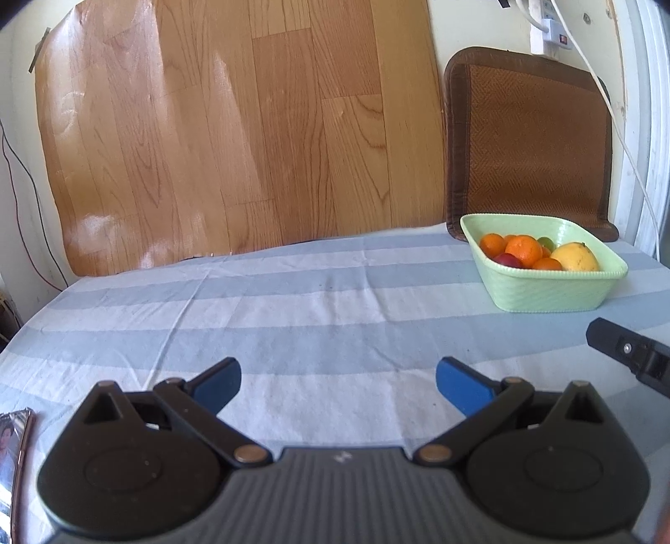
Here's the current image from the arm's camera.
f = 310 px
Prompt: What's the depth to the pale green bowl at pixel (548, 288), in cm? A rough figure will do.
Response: 23cm

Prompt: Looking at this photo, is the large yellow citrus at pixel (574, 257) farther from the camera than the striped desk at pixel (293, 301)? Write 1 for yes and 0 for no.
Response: 0

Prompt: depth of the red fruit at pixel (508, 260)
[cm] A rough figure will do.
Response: 25cm

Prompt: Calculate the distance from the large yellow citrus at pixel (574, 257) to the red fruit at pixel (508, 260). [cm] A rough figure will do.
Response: 8cm

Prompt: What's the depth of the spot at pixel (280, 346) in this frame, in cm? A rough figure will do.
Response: 26cm

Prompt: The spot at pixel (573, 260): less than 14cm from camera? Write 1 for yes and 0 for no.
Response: 0

